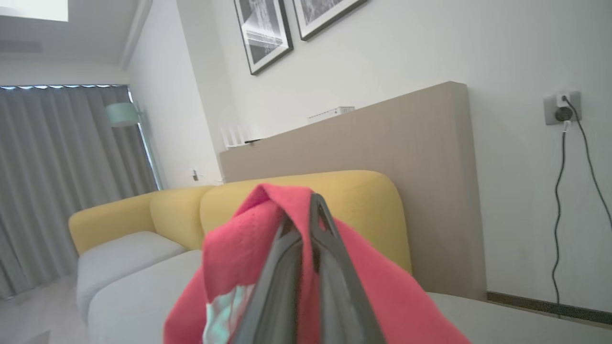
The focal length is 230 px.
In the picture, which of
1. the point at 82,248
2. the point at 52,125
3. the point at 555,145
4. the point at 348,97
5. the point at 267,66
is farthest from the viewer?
the point at 52,125

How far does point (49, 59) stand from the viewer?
7.696 ft

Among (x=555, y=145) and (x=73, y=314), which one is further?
(x=73, y=314)

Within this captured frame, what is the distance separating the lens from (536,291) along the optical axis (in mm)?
837

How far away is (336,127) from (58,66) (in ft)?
11.08

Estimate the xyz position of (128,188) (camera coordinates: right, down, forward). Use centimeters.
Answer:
(-222.2, 8.3, 288.1)

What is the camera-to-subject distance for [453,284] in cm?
78.7

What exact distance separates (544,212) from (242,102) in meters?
1.86

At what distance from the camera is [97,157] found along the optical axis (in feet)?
8.78

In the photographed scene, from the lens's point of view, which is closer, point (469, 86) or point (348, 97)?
point (469, 86)

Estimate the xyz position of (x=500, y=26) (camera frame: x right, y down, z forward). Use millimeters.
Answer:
(652, -525, 743)

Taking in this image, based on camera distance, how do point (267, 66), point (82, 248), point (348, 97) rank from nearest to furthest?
point (348, 97) → point (267, 66) → point (82, 248)

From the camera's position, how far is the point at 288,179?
936mm

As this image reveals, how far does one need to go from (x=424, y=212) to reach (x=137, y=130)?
3.50 m

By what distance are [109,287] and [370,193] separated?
124.4cm

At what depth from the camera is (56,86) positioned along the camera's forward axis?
7.942 feet

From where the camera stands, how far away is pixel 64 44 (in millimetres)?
2212

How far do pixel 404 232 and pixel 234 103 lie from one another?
1610mm

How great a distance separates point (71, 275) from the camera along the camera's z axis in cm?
233.5

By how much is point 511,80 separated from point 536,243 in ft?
1.92

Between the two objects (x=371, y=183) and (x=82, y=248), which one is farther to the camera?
(x=82, y=248)

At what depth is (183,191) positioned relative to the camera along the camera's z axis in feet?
5.63

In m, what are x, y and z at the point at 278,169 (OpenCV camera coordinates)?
(-0.154, -0.072, 1.296)
